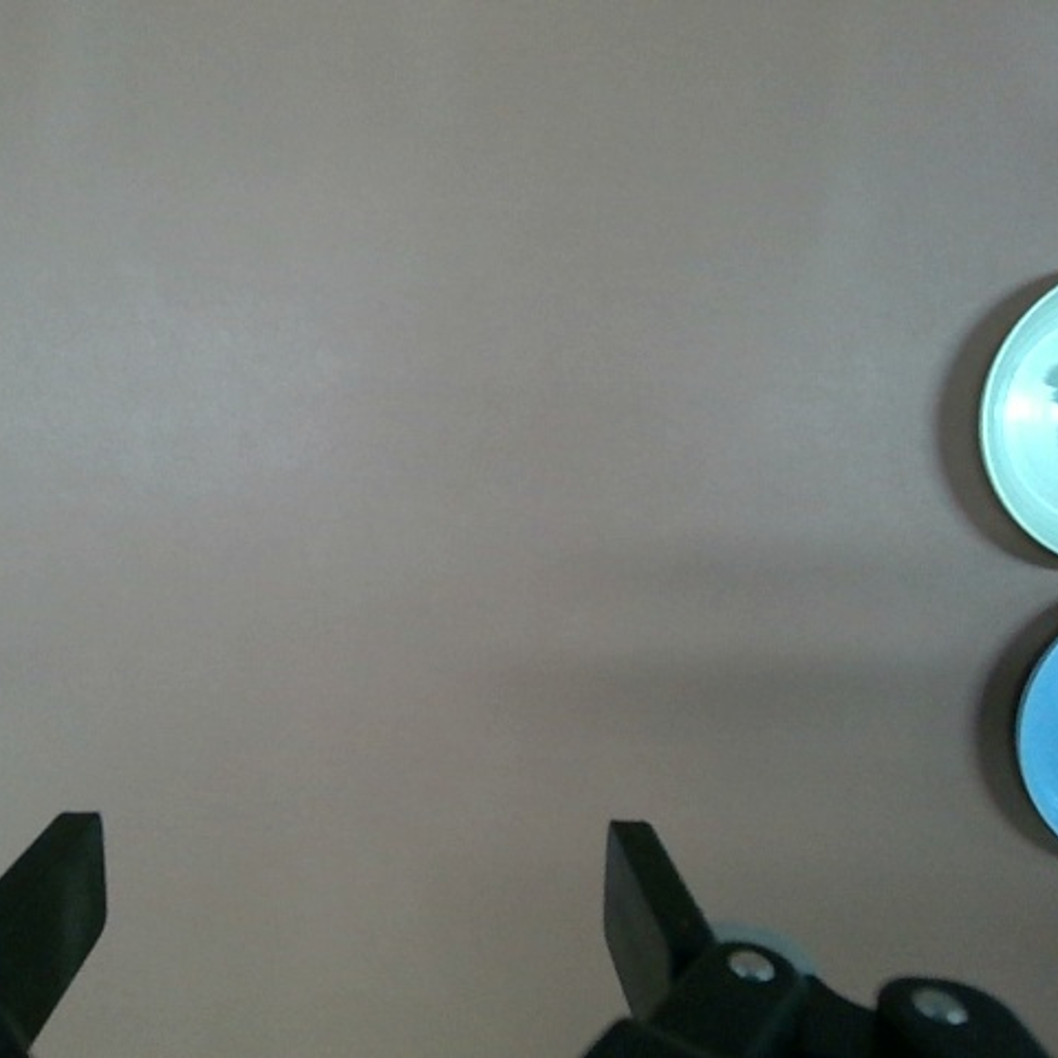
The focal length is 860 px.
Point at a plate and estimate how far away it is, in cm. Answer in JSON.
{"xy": [1043, 474], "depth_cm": 54.6}
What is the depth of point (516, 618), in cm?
57.1
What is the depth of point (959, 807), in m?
0.569
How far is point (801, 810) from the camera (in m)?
0.573
